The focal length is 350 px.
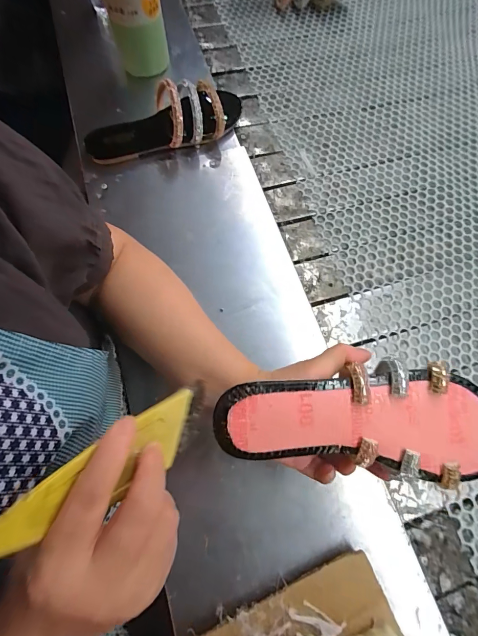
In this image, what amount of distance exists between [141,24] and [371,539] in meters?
0.708

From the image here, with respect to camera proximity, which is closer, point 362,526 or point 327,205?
point 362,526

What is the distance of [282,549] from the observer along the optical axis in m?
0.362

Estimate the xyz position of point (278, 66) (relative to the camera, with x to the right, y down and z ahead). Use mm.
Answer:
(75, -470, 612)

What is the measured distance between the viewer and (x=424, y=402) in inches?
11.26

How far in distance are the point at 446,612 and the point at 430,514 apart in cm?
8.4

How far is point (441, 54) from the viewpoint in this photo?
633 millimetres

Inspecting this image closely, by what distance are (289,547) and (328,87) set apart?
705 millimetres

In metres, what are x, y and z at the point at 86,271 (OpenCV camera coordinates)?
(-0.135, -0.043, 0.305)

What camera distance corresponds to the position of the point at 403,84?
0.614 metres

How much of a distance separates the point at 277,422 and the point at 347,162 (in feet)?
1.486

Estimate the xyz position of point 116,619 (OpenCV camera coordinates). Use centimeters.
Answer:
(-6.2, 15.3, 19.1)

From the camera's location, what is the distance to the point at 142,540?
0.634ft

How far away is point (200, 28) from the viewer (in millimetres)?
607

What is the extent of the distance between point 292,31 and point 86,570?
84.4 cm

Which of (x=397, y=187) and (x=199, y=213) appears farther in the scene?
(x=397, y=187)

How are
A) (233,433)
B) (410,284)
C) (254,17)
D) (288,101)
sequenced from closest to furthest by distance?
(233,433) → (410,284) → (288,101) → (254,17)

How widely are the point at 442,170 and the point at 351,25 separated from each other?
0.378 meters

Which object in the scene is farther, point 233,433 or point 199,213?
point 199,213

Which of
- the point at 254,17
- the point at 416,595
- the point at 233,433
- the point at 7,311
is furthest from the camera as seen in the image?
the point at 254,17

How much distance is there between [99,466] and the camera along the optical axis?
19.5cm

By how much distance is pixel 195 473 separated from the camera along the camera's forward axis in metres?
0.378

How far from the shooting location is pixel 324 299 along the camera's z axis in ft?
1.543
